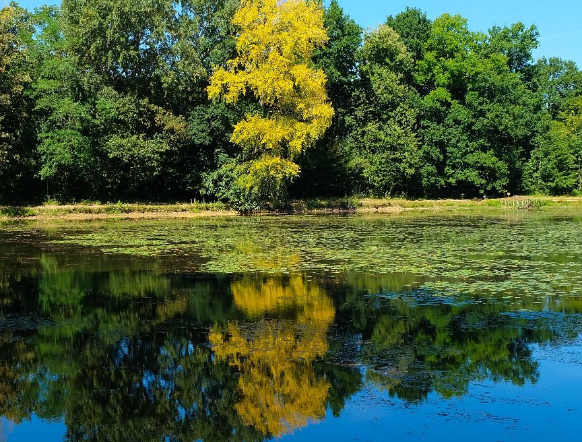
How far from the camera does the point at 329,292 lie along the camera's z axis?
49.4ft

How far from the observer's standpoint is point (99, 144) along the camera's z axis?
40.1m

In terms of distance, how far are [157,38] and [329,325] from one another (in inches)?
1292

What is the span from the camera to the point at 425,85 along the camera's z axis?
5303cm

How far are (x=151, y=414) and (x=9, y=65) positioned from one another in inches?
1414

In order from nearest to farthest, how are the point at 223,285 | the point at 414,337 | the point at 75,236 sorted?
the point at 414,337, the point at 223,285, the point at 75,236

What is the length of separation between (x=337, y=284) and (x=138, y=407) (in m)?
8.39

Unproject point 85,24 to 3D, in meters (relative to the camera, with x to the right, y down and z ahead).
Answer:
(-11.91, -11.37, 38.41)

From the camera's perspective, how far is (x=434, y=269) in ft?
58.8

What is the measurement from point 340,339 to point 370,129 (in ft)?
127

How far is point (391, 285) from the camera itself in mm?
15860

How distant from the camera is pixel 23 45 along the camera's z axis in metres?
46.3

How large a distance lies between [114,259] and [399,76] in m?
33.7

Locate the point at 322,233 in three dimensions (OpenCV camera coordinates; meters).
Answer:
(1.36, 0.53, 28.25)

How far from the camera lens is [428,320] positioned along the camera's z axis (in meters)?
12.3

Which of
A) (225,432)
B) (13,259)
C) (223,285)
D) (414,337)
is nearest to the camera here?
(225,432)

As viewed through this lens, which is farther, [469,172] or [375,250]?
[469,172]

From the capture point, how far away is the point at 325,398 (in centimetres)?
844

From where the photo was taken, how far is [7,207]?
38067mm

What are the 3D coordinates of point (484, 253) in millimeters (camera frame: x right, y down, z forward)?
(6113, 1009, 20937)

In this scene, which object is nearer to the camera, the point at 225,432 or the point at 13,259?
the point at 225,432

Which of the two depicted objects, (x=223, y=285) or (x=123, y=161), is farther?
(x=123, y=161)

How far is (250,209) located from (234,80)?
795cm
